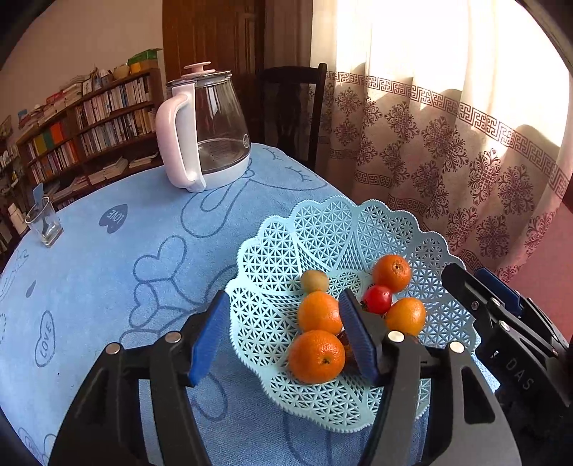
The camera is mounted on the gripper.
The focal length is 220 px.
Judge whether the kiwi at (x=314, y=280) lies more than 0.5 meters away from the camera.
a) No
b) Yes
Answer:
a
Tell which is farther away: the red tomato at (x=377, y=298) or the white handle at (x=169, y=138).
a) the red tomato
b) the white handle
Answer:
b
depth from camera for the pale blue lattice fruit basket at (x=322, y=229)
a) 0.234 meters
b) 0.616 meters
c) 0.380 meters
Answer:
a
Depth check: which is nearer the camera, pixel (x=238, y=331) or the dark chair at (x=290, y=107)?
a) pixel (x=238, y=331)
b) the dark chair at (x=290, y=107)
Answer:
a
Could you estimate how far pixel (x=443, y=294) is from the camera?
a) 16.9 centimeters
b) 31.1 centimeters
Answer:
a
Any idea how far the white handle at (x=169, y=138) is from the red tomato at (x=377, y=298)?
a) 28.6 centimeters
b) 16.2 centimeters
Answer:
a
